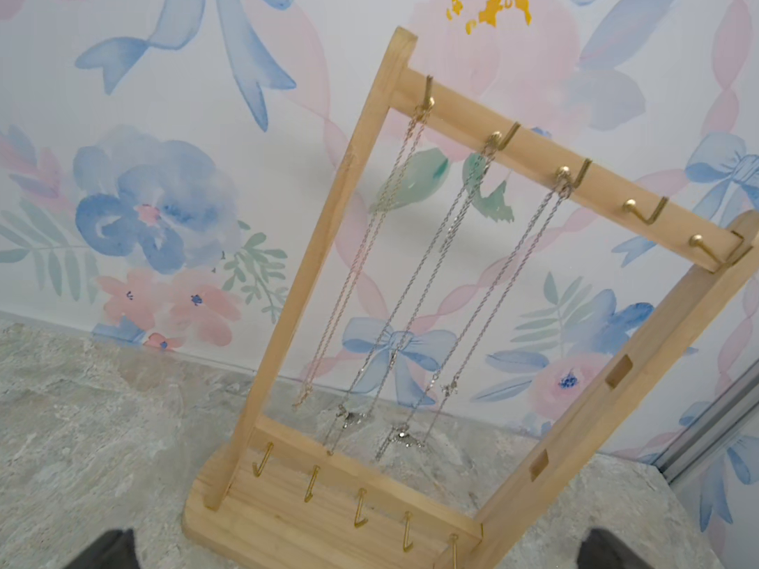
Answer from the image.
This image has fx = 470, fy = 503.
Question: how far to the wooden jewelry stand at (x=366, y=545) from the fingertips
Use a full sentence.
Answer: From the fingertips, the distance to the wooden jewelry stand at (x=366, y=545) comes to 36.2 centimeters.

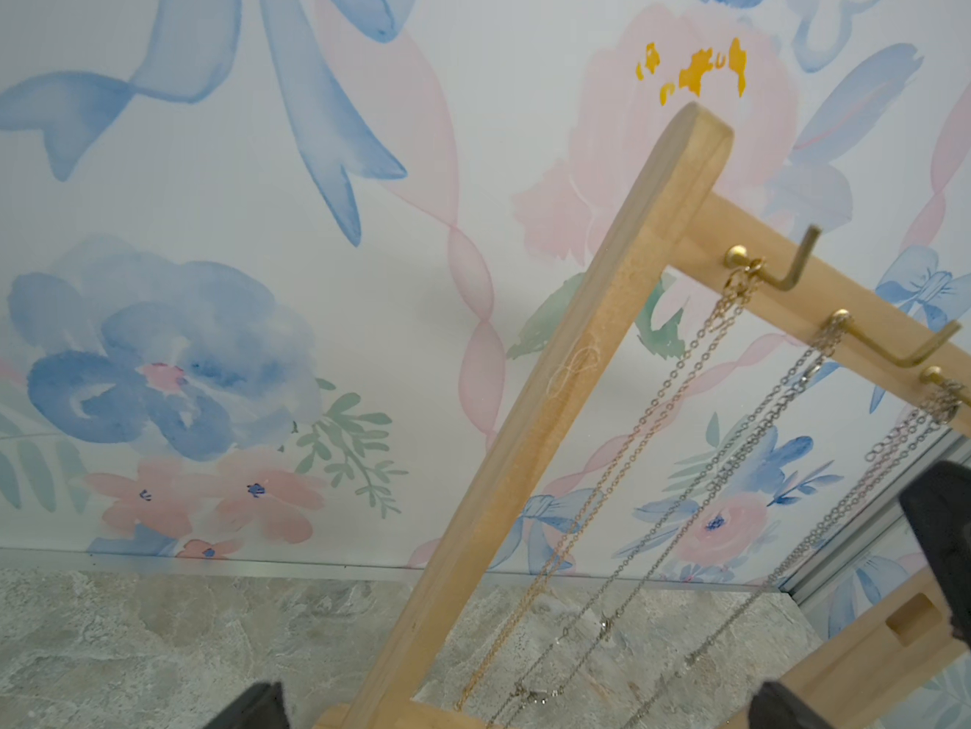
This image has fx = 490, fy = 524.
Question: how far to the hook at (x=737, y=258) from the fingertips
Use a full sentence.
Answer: From the fingertips, the distance to the hook at (x=737, y=258) comes to 12.1 centimeters.

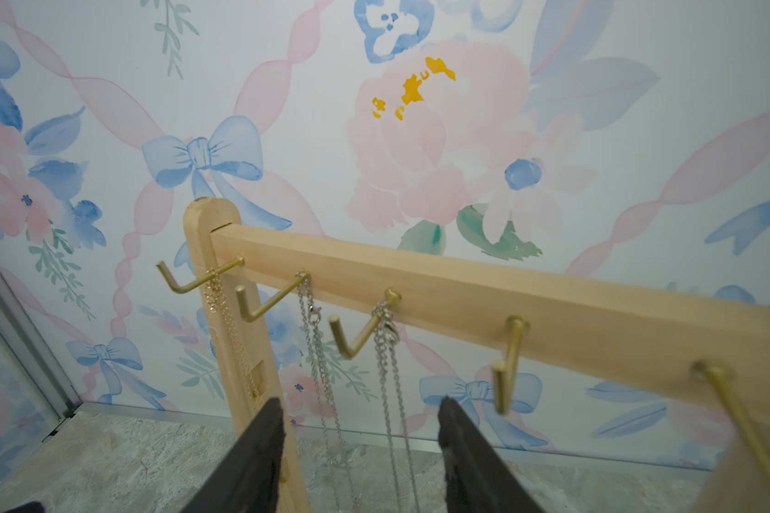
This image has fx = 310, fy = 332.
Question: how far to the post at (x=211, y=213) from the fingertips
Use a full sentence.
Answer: From the fingertips, the distance to the post at (x=211, y=213) comes to 11.8 centimeters.

